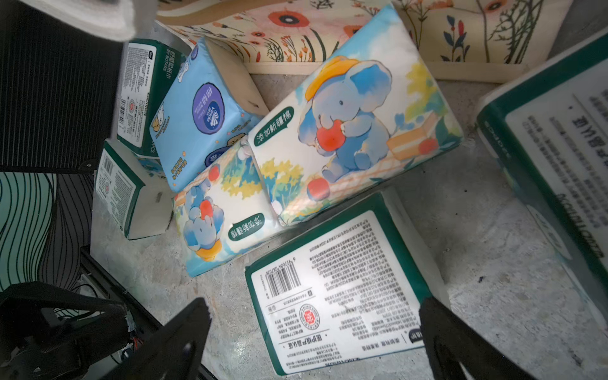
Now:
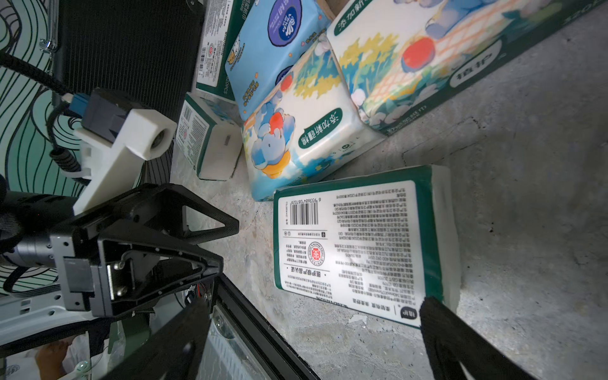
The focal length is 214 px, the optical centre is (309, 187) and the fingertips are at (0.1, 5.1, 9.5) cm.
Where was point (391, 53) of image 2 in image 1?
[299, 181]
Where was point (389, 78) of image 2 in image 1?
[298, 200]
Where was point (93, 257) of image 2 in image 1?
out of view
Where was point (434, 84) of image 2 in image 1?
[334, 207]
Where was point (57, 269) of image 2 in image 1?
out of view
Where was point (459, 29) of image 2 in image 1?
[344, 181]
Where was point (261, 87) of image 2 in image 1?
[190, 166]
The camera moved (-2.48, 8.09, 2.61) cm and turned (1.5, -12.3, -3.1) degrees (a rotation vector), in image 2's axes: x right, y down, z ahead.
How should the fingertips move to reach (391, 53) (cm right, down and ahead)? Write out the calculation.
Same point in image 1: (299, 181)
Lens distortion: small
Corrected for the turn = (299, 181) rotated by (-1.5, 12.3, 3.1) degrees = (345, 187)
Shift in y = 187 - 53 = 134 px
Pixels from centre = 187 - 187 = 0 px
Depth = (focal length · move down - pixels from centre · move ahead) / shift = (214 · 8.09 - 0 · 2.61) / 134 = (1731.26 - 0) / 134 = 1731.26 / 134 = 12.9 cm
Right of the camera ≈ 4.9 cm
Down from the camera ≈ -7.6 cm
Offset = (right, down, depth) - fingertips = (4.9, -7.6, 12.9) - (0.1, 5.1, 9.5) = (4.8, -12.7, 3.4) cm
If I closed now, would that point be between the fingertips? no
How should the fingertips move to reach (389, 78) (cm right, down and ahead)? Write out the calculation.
Same point in image 1: (298, 200)
Lens distortion: small
Corrected for the turn = (298, 200) rotated by (-1.5, 12.3, 3.1) degrees = (343, 206)
Shift in y = 206 - 78 = 128 px
Pixels from centre = 206 - 187 = 19 px
Depth = (focal length · move down - pixels from centre · move ahead) / shift = (214 · 8.09 - 19 · 2.61) / 128 = (1731.26 - 49.59) / 128 = 1681.67 / 128 = 13.1 cm
Right of the camera ≈ 4.9 cm
Down from the camera ≈ -6.2 cm
Offset = (right, down, depth) - fingertips = (4.9, -6.2, 13.1) - (0.1, 5.1, 9.5) = (4.8, -11.3, 3.6) cm
If I closed now, would that point be between the fingertips? no
